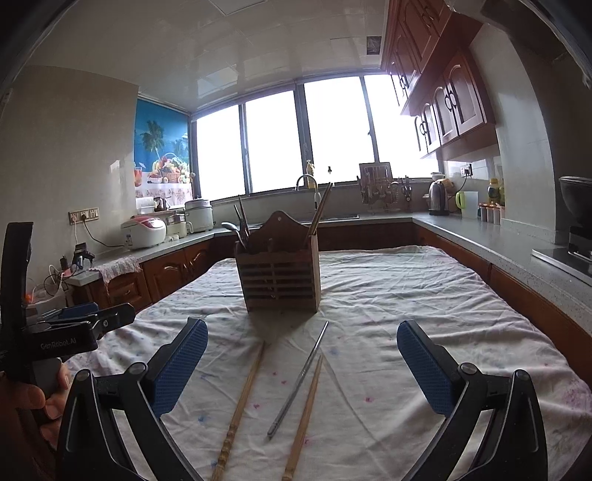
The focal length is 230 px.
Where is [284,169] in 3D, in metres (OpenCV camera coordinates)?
(-0.168, -0.855, 2.202)

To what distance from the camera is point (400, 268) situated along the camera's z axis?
575mm

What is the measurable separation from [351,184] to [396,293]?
5.488 ft

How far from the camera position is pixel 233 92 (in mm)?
2011

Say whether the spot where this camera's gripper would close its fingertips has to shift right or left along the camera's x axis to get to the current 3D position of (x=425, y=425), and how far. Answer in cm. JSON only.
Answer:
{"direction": "right", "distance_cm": 11.1}

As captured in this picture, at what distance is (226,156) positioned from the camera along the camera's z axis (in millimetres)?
2296

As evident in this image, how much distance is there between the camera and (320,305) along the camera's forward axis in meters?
0.430

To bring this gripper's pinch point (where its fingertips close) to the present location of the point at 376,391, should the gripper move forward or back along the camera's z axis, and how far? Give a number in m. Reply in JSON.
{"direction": "forward", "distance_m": 0.073}

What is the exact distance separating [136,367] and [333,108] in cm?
243.4

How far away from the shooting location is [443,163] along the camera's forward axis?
176.1 cm

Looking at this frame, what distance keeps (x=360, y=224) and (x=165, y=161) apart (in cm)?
199.4

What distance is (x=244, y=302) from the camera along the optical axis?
437mm

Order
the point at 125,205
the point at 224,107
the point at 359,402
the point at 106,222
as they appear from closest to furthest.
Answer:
the point at 359,402 < the point at 106,222 < the point at 125,205 < the point at 224,107

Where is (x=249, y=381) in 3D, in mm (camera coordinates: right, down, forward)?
(-62, 153, 239)

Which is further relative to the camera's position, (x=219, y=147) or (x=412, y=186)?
(x=219, y=147)

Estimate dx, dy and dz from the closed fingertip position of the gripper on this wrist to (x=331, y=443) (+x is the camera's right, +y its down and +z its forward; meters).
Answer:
(0.026, 0.129, 0.017)

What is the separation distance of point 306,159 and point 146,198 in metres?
1.552

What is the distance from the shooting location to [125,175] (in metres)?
1.345

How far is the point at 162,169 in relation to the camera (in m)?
1.887

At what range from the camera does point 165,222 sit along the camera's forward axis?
156.4 centimetres

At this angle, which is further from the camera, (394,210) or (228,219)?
(228,219)

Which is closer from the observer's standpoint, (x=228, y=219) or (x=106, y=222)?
(x=106, y=222)

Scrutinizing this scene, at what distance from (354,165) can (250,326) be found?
1.987 m

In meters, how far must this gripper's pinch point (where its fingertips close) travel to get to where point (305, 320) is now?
0.263

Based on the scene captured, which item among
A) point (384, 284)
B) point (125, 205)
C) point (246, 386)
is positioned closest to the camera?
point (246, 386)

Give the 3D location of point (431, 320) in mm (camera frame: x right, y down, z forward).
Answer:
(206, 105, 305)

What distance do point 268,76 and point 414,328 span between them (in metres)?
2.551
